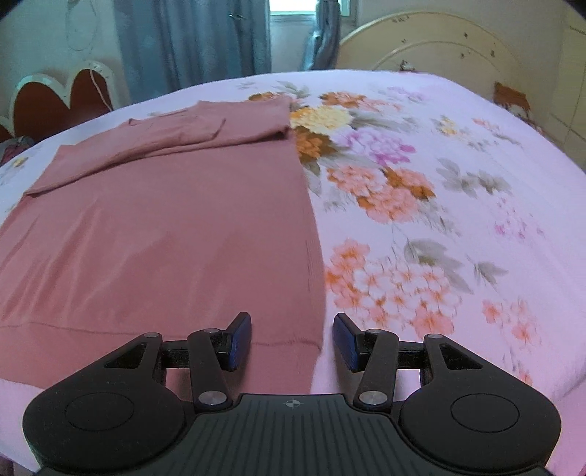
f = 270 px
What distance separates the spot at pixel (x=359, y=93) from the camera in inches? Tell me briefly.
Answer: 20.3 inches.
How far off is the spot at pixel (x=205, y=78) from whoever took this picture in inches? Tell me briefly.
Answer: I'd estimate 48.8 inches.
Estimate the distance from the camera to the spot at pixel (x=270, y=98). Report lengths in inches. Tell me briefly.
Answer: I'd estimate 20.3 inches.
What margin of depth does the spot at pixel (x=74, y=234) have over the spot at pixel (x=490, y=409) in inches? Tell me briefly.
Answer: Approximately 7.6 inches.
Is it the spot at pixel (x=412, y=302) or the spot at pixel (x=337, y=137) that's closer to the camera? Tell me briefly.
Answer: That's the spot at pixel (x=412, y=302).
